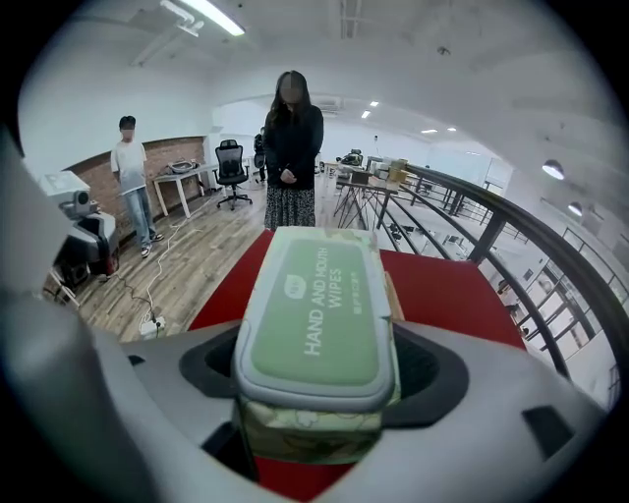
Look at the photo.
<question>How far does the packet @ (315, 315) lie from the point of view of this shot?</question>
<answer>Estimated at 83 millimeters.</answer>
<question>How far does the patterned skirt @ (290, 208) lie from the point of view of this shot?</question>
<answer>Estimated at 1189 millimeters.</answer>
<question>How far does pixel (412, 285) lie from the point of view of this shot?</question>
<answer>Estimated at 331 millimeters.</answer>
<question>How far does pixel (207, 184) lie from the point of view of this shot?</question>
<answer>Estimated at 3152 millimeters.</answer>
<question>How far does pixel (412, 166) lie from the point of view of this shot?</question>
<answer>Estimated at 1099 millimeters.</answer>
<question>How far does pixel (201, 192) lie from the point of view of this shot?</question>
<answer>Estimated at 3008 millimeters.</answer>
